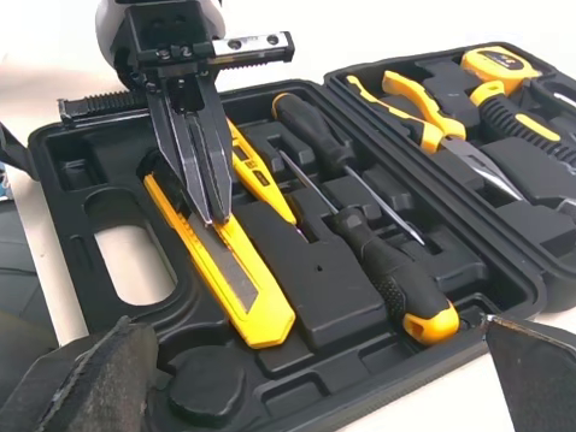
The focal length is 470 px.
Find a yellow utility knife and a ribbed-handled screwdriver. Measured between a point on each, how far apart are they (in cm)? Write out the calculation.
Yellow utility knife: pixel (237, 276), depth ~ 21.5 cm
Ribbed-handled screwdriver: pixel (388, 276), depth ~ 21.7 cm
Difference across the image ~ 6.9 cm
Depth difference = 21.7 - 21.5 = 0.2 cm
Straight-line distance = sqrt(difference across the image**2 + depth difference**2) = sqrt(6.9**2 + 0.2**2) = 6.9 cm
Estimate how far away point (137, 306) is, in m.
0.200
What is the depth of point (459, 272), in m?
0.227
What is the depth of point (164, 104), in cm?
22.8
